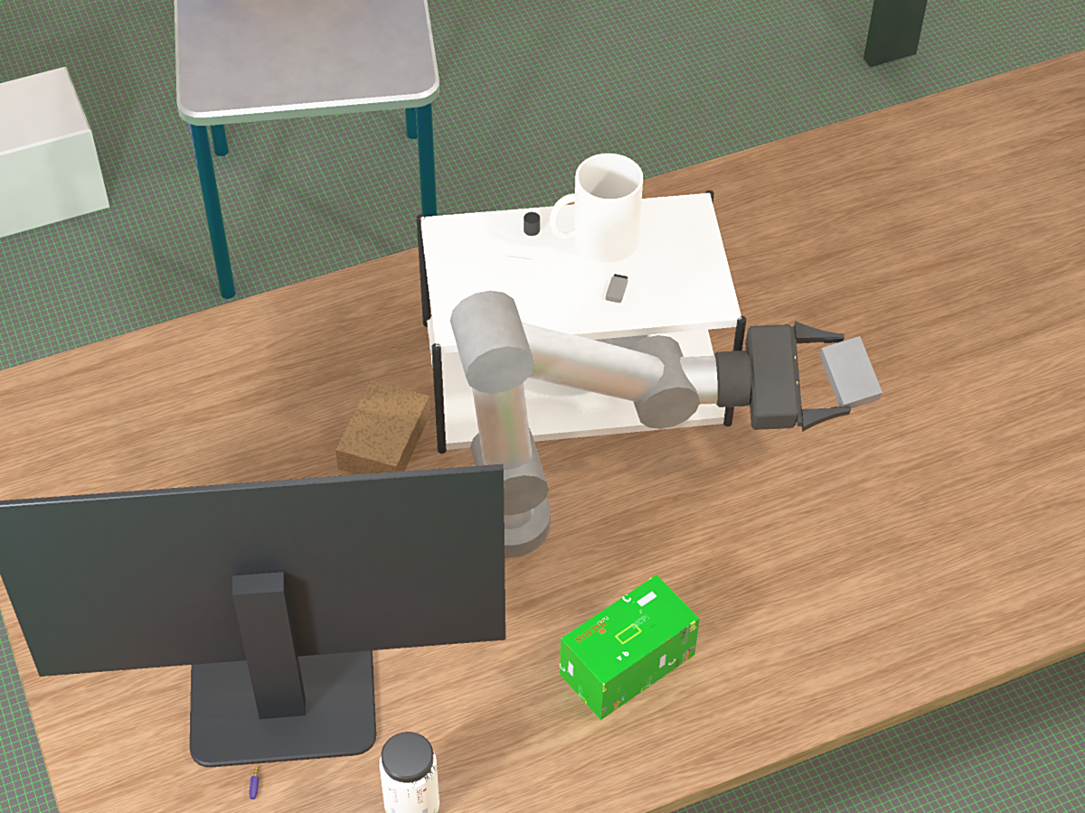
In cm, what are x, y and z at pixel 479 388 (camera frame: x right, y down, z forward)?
(-7.1, -2.0, 215.9)

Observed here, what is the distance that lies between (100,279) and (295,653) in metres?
1.56

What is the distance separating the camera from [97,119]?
3813 millimetres

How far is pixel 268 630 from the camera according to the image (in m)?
2.12

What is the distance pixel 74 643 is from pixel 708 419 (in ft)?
2.92

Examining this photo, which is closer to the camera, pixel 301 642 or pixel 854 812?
pixel 301 642

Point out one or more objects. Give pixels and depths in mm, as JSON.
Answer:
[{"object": "box", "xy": [628, 646], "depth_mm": 2248}, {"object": "cap", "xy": [532, 223], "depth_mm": 2471}]

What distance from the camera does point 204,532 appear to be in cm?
200.8

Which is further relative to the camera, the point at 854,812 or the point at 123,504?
the point at 854,812

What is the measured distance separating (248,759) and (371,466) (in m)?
0.44

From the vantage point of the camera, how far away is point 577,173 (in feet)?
7.88

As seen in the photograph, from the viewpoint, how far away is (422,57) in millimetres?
3247

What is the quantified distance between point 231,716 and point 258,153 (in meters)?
1.73

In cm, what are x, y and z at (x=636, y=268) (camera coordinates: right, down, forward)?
(12.1, -17.8, 245.4)

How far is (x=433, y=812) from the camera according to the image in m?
2.18

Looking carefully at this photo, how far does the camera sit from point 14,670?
301.7cm

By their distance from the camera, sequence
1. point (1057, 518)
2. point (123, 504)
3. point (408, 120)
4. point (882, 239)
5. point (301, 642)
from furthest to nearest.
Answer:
point (408, 120), point (882, 239), point (1057, 518), point (301, 642), point (123, 504)

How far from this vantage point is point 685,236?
2.49 m
